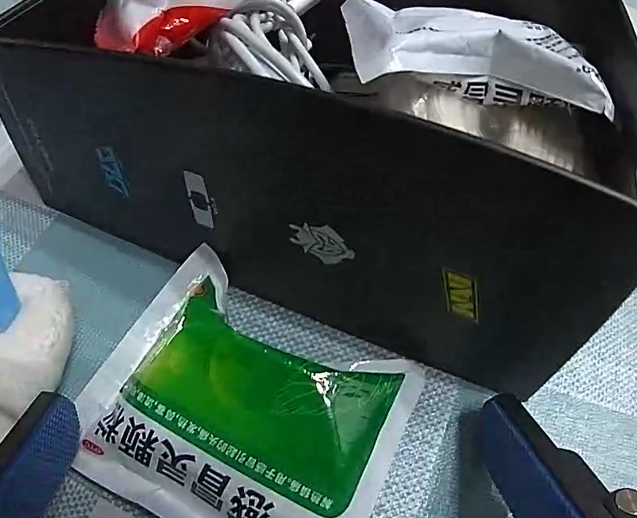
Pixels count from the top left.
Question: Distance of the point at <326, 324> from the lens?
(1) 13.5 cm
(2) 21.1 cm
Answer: (1) 13.5 cm

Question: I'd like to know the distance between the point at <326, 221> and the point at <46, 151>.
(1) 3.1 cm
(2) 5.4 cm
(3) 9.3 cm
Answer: (3) 9.3 cm

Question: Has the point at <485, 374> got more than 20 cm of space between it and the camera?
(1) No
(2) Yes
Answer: (1) No

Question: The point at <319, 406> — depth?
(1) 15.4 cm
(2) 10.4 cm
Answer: (2) 10.4 cm

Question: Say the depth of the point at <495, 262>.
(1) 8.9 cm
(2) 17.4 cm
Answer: (1) 8.9 cm

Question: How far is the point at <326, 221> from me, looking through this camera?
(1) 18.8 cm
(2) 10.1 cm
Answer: (2) 10.1 cm

